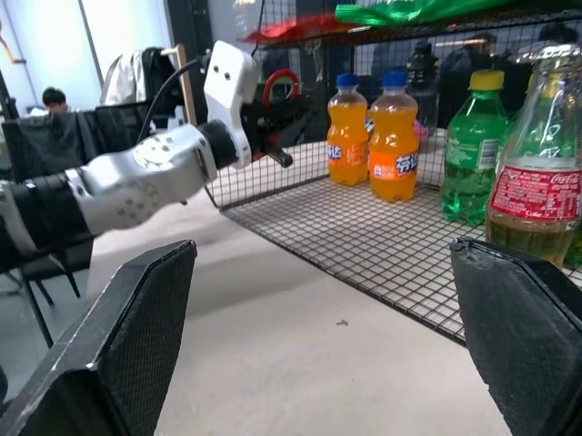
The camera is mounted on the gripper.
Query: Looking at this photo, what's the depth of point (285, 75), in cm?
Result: about 37.0 centimetres
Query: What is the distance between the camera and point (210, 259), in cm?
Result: about 35.5 centimetres
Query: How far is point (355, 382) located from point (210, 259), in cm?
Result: about 19.3 centimetres
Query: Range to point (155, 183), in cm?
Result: about 31.1 centimetres
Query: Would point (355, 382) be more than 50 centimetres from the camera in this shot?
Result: no
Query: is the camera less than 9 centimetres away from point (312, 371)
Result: no
